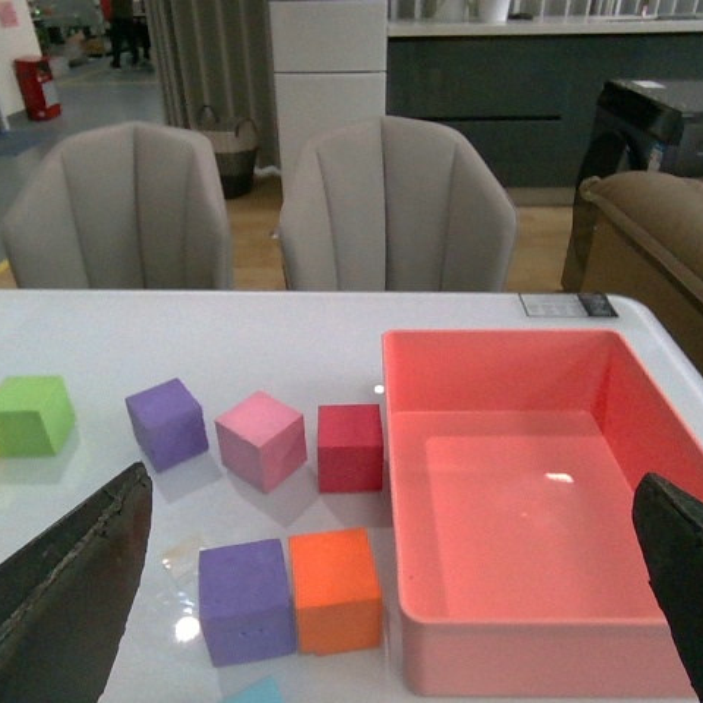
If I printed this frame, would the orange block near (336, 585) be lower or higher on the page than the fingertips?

In the frame, the orange block near (336, 585) appears lower than the fingertips.

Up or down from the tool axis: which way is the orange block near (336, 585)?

You'd move down.

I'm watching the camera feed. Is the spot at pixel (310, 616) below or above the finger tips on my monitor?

The spot at pixel (310, 616) appears below the finger tips in the frame.

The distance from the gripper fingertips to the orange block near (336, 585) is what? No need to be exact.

approx 0.34 metres

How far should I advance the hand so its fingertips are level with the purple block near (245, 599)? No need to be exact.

Still 0.18 metres.

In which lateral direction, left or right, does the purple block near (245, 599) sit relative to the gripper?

I'm going with left.

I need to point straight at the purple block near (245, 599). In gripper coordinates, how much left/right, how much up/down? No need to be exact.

You'd move 0.08 metres left and 0.27 metres down.

